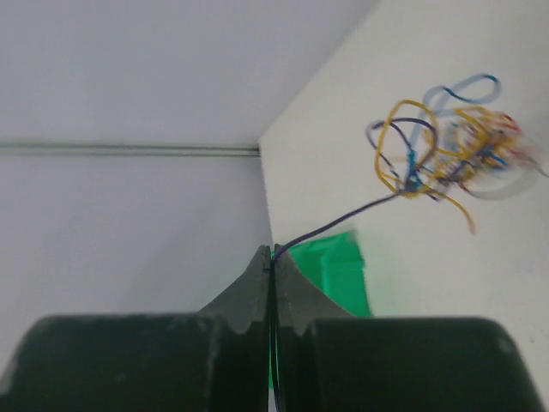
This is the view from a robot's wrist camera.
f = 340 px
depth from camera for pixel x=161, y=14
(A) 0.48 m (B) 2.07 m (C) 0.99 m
(A) 0.48 m
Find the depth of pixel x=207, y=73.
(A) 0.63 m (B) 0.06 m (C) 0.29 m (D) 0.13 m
(A) 0.63 m
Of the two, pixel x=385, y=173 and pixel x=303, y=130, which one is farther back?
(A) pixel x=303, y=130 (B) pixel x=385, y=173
(A) pixel x=303, y=130
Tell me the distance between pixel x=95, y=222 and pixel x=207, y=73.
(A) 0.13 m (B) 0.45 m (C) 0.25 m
(B) 0.45 m
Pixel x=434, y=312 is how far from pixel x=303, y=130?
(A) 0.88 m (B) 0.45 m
(B) 0.45 m
